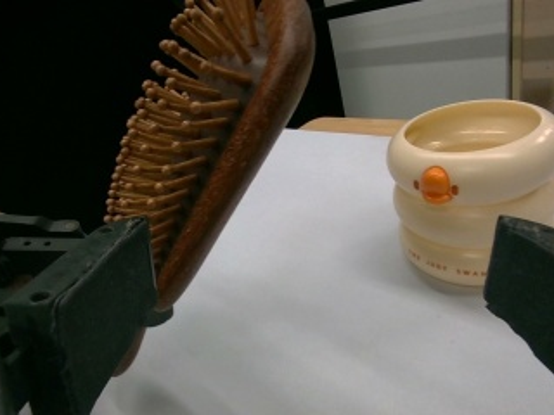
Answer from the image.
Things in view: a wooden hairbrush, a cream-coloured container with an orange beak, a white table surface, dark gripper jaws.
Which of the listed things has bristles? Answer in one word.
Hairbrush
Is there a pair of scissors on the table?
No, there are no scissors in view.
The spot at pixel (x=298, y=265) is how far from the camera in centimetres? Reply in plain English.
The camera is 32.4 centimeters from the spot at pixel (x=298, y=265).
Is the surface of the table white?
Yes, it's white.
